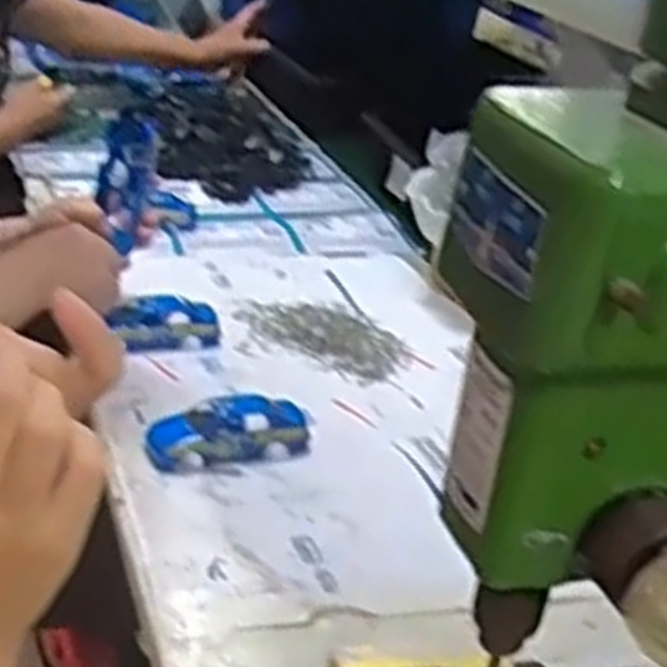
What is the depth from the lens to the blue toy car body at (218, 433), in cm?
94.7
